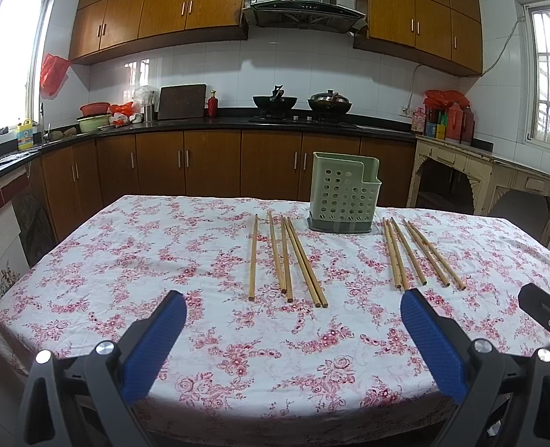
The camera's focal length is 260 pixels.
The Euclidean distance from the green perforated utensil holder at (x=344, y=194) to the worn cream side table at (x=485, y=174) measures 87.6 centimeters.
The worn cream side table at (x=485, y=174) lies at roughly 83.7 centimeters from the camera.
The segment joining the spot at pixel (x=287, y=144) and the spot at pixel (x=462, y=41) has a length of 179.4 centimeters.
From where the picture was taken, the dark counter at (x=211, y=125) is about 153.2 centimeters away.
For the green perforated utensil holder at (x=344, y=194) versus the floral-cloth table at (x=211, y=346), the deeper object is the green perforated utensil holder.
From the look of it, the spot at pixel (x=87, y=313) is 25.2 centimeters from the camera.
The picture puts the spot at pixel (x=342, y=287) at a depth of 34.6 centimeters.
From the dark counter at (x=211, y=125) to the floral-cloth table at (x=211, y=346) it is 152.8 centimeters.
